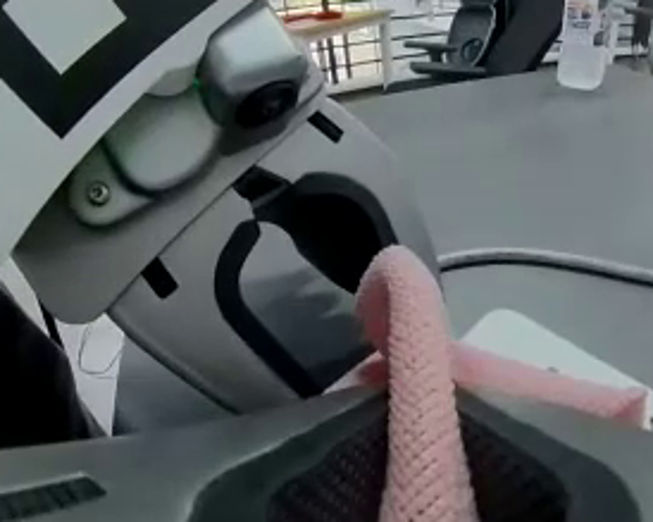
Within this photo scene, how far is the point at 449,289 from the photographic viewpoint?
191 mm

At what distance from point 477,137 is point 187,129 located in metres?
0.32

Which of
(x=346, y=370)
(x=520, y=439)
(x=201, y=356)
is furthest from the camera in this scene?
(x=346, y=370)

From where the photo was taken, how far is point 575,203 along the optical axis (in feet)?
0.72

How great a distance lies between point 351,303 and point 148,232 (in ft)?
0.41

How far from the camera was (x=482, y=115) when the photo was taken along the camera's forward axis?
371 millimetres

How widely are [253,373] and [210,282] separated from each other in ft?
0.10

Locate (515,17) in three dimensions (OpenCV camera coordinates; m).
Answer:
(0.692, -0.943, 1.048)

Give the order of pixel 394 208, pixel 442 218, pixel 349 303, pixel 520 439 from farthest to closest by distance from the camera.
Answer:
pixel 442 218 > pixel 349 303 > pixel 394 208 > pixel 520 439

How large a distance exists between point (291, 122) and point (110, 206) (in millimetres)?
60

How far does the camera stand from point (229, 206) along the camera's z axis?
0.359 feet

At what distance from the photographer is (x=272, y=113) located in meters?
0.10

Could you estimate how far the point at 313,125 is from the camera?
12.4 centimetres

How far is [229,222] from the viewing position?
109mm

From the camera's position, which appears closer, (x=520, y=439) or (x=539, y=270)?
(x=520, y=439)

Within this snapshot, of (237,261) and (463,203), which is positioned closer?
(237,261)

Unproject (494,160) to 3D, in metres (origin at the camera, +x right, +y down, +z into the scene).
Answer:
(0.148, -0.089, 0.287)

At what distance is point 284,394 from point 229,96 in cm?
8.8

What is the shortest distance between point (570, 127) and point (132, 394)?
44.4 cm

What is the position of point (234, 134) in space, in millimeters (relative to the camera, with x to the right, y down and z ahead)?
(-26, -34, 97)

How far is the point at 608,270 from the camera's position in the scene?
165 millimetres

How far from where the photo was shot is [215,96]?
8.2cm

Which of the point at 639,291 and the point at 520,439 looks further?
the point at 639,291
